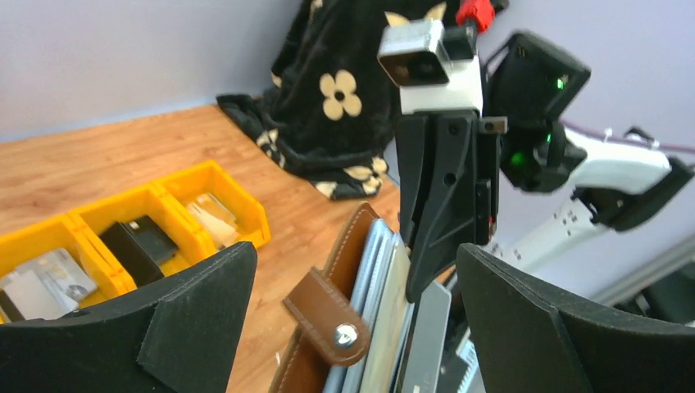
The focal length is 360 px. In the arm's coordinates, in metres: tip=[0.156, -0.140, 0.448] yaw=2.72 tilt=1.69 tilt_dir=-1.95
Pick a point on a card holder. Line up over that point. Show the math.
Card holder: at (340, 323)
Spot straight below the gripper: (333, 275)
Error right in the picture: about 0.002 m
Error up in the picture: about -0.026 m
Picture right, in the arm's axes = (cos(yaw), sin(yaw)) = (cos(2.72), sin(2.72)) = (-0.912, 0.409)
Picture up, in the arm's axes = (-sin(yaw), cos(yaw)) = (-0.409, -0.912)
Move = error right * picture right + error up * picture up = 0.002 * (-0.912, 0.409) + (-0.026) * (-0.409, -0.912) = (0.009, 0.025) m
Target = tip + move = (0.156, -0.140) + (0.009, 0.025) = (0.165, -0.115) m
Length of the move = sqrt(0.009^2 + 0.025^2) = 0.027 m
Lined up before the move (within 0.02 m)? 0.027 >= 0.02, so no
